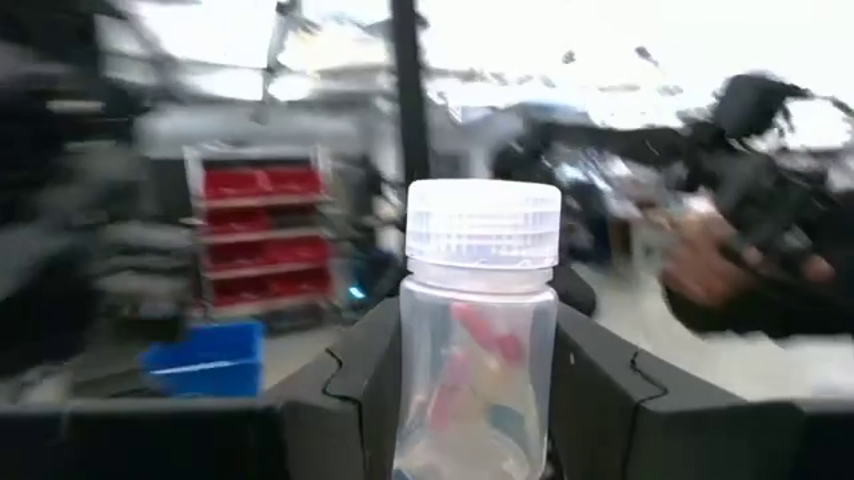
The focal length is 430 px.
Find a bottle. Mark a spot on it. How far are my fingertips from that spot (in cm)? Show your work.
Where the fingertips would meet: pixel (470, 319), depth: about 11.0 cm
Bottle: pixel (478, 299), depth: about 8.4 cm
Forward = object depth - fingertip depth = 8.4 - 11.0 = -2.6 cm
Right of the fingertips: about -0.1 cm
Down from the fingertips: about -0.8 cm
Distance = sqrt(forward^2 + right^2 + down^2) = sqrt((-2.6)^2 + (-0.1)^2 + (-0.8)^2) = 2.7 cm
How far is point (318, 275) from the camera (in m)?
3.753
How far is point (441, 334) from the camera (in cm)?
8.6
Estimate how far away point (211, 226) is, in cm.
351.9
